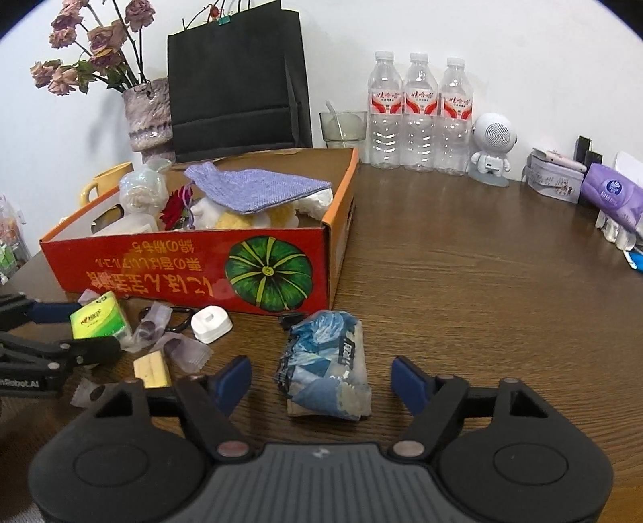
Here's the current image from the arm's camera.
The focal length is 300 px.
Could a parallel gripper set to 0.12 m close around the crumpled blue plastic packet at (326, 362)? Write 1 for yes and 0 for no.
1
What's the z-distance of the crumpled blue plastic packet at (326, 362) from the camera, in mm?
Approximately 149 mm.
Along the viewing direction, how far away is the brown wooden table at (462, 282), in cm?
Depth: 23.3 cm.
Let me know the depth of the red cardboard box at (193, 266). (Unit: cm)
Around 19.3 cm.
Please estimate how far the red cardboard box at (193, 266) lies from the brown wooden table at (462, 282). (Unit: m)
Roughly 0.211 m in a straight line.
